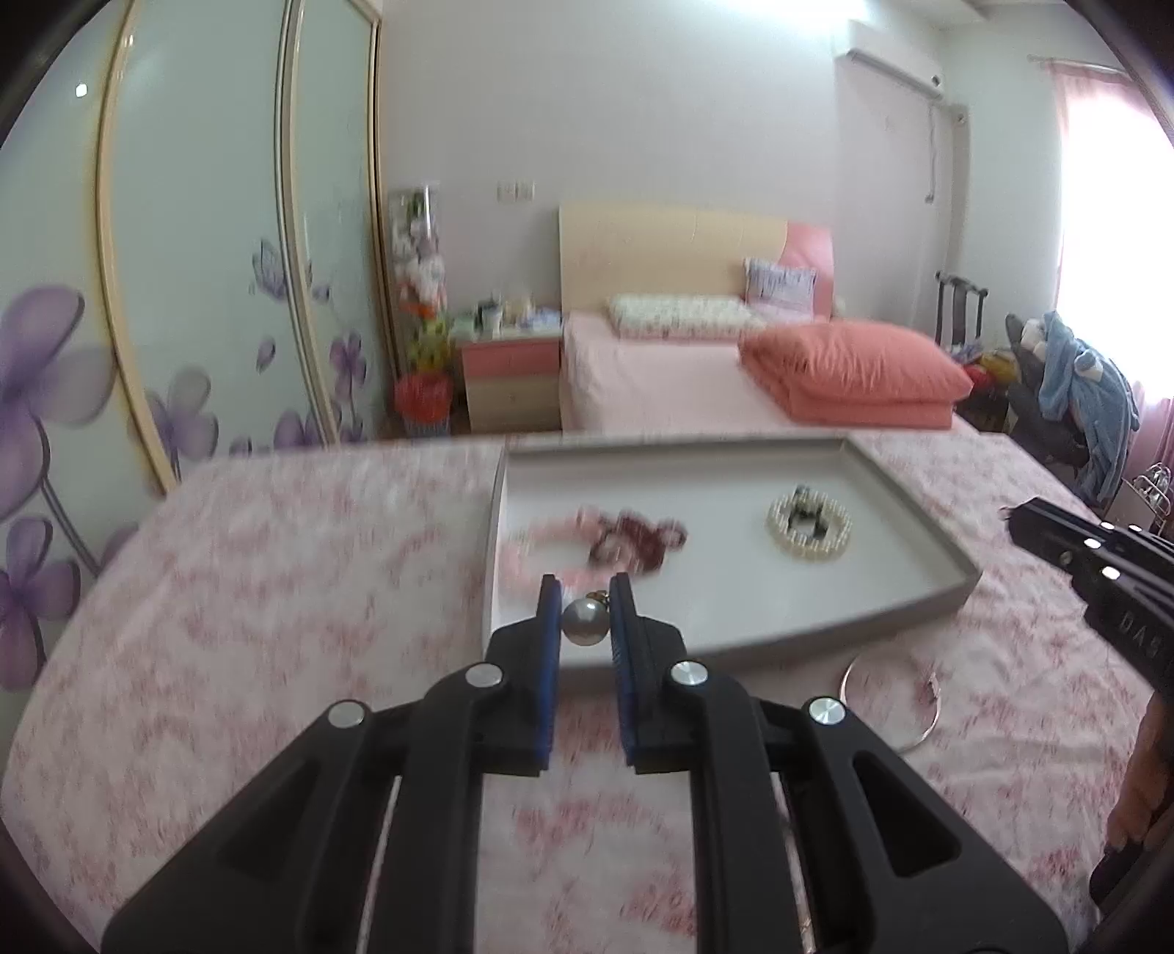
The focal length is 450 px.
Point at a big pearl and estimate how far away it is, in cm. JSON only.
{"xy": [585, 621], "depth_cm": 11.7}
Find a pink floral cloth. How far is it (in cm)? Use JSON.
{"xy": [283, 588], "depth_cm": 26.7}
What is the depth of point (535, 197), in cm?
185.5
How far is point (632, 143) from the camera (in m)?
1.736
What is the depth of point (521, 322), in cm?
196.7
